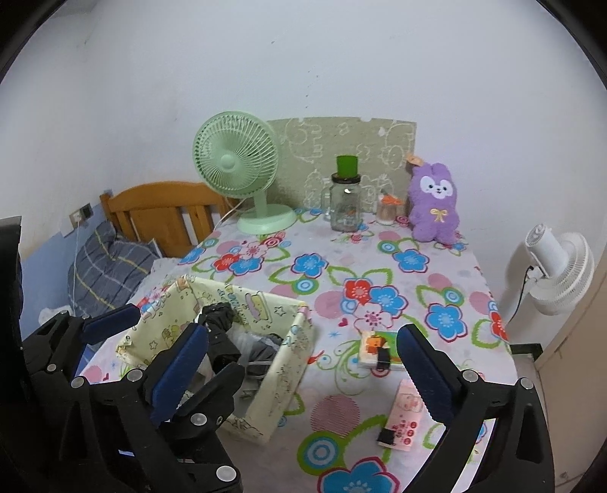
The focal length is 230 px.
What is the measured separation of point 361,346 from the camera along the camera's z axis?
0.937ft

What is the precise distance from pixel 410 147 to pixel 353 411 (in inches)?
24.61

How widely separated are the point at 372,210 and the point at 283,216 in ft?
0.89

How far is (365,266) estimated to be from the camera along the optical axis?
46.3 centimetres

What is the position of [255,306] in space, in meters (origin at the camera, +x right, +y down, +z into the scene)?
(-0.057, 0.059, 0.286)

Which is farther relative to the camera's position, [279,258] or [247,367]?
[279,258]

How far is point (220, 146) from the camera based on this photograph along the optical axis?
44.2 cm

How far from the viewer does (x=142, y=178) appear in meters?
0.84

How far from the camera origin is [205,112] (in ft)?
2.03

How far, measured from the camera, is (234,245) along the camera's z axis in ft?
1.90

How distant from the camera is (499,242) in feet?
1.91

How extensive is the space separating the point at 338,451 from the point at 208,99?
908 millimetres

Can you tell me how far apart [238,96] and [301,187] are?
362 millimetres

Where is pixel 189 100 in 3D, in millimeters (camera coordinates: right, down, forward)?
(-387, -550, 600)

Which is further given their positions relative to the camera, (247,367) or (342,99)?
(342,99)

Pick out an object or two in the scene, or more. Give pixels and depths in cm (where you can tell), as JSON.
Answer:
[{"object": "white fan", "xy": [558, 266]}, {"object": "green lid", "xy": [347, 167], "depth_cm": 50.5}, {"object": "green desk fan", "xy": [237, 167], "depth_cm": 47.0}, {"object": "pink tube", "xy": [404, 421], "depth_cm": 20.2}, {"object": "purple plush rabbit", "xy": [434, 203], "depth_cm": 49.1}, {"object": "small cotton-swab jar", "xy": [387, 211], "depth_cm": 58.3}]

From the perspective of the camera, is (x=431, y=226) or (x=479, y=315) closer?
(x=479, y=315)

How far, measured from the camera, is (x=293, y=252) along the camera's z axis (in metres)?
0.53
